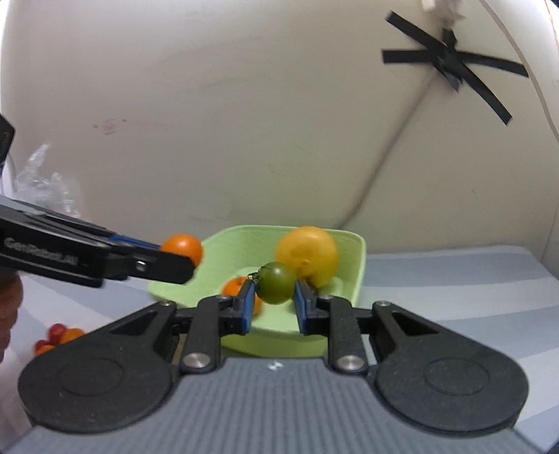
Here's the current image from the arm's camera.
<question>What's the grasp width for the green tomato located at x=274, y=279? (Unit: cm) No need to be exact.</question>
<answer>2</answer>
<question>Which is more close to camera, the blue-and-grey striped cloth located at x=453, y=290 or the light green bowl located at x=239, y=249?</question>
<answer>blue-and-grey striped cloth</answer>
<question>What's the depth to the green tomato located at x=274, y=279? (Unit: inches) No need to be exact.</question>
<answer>5</answer>
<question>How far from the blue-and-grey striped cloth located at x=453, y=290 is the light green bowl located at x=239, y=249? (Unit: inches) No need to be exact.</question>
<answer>10</answer>
